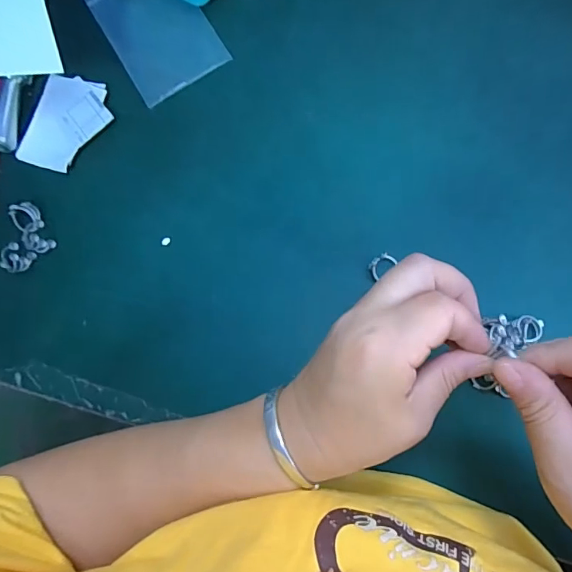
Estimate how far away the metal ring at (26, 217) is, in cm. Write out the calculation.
Edge pixels: (8, 215), (42, 215)
Actual size ≈ 2.7 cm
Apparent size = 42 - 8 = 34 px
Focal length ≈ 450 px
Depth = focal length · actual size / apparent size = 450 · 2.7 / 34 = 35.7 cm
